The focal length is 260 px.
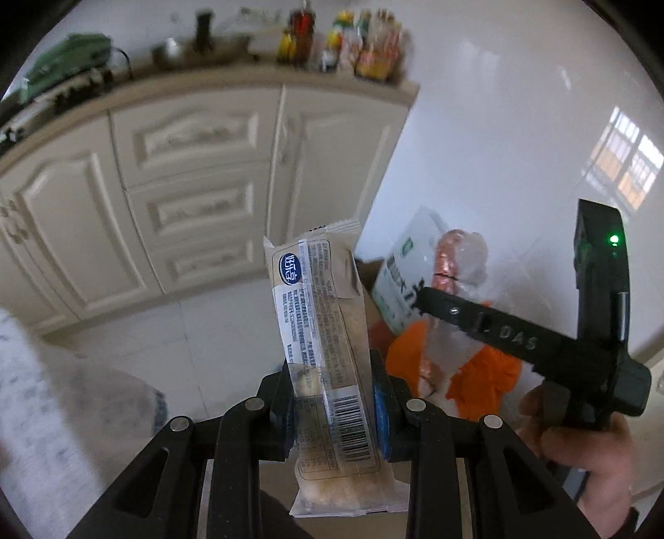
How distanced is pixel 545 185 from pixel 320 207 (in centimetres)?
78.1

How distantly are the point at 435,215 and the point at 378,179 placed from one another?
1.083 ft

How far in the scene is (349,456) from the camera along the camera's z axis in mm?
88

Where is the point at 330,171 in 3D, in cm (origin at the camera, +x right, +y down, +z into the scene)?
(-2.1, -42.5, 85.1)

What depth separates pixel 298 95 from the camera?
1.850ft

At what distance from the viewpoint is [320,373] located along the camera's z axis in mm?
97

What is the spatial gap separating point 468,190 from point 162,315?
113.8cm

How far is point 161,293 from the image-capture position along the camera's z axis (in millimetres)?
926

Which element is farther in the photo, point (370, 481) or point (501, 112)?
point (501, 112)

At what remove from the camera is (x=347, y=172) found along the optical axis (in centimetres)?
88.5

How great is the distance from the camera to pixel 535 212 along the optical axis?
45.7 centimetres

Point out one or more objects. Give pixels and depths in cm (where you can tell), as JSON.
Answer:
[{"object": "counter", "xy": [257, 81], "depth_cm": 48.1}, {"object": "long clear plastic snack wrapper", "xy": [327, 344]}]

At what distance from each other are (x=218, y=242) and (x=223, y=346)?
37.9 centimetres

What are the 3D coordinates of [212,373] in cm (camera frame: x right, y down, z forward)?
(-42.9, 27.7, 80.9)

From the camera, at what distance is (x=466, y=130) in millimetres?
557

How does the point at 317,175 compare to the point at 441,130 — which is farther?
the point at 317,175

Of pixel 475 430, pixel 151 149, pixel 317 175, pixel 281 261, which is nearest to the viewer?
pixel 475 430

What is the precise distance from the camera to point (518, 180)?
0.47m
